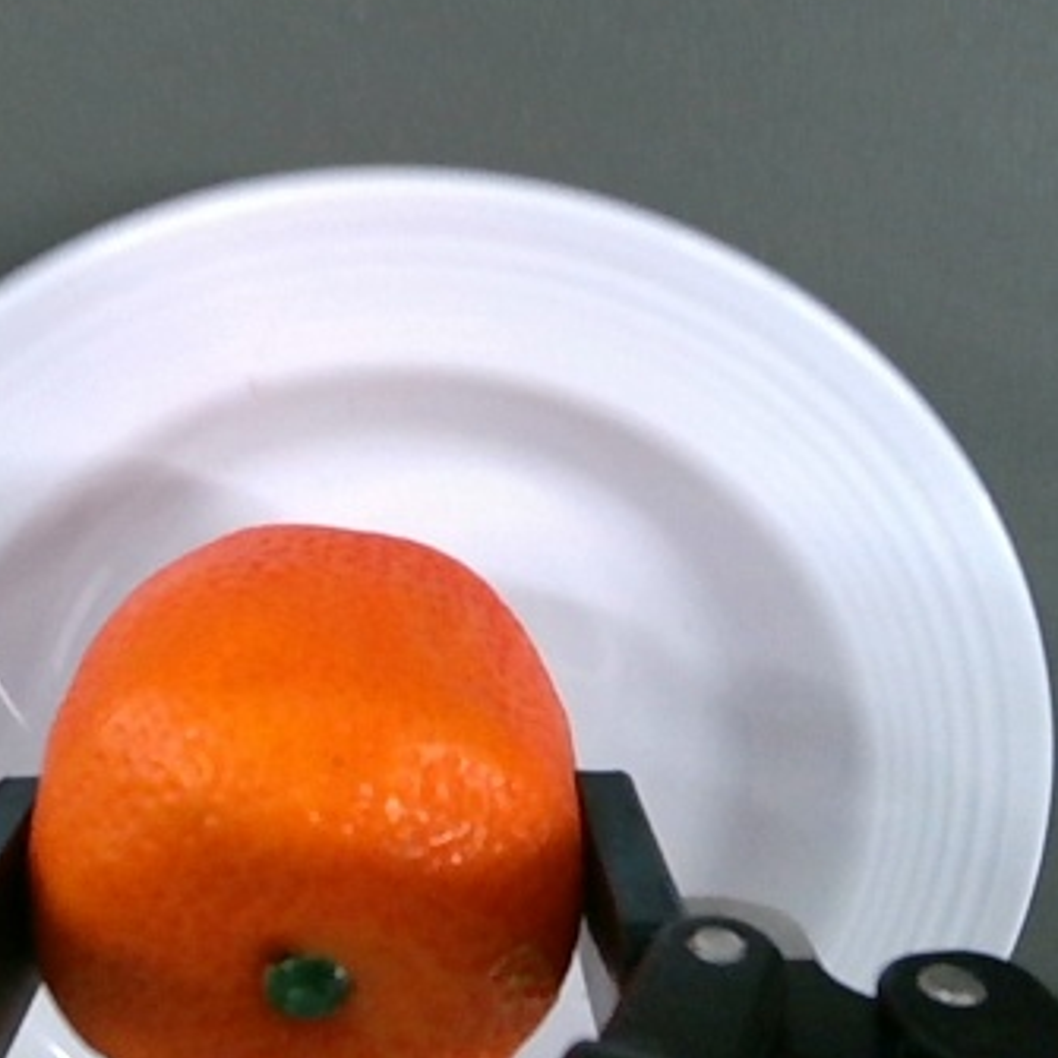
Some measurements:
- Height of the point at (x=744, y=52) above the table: 0.000 m.
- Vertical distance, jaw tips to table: 0.071 m.
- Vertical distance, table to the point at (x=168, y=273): 0.029 m.
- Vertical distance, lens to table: 0.214 m.
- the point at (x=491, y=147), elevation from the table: 0.000 m.
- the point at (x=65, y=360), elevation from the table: 0.029 m.
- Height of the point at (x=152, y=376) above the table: 0.026 m.
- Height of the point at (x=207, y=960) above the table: 0.106 m.
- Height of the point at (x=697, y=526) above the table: 0.020 m.
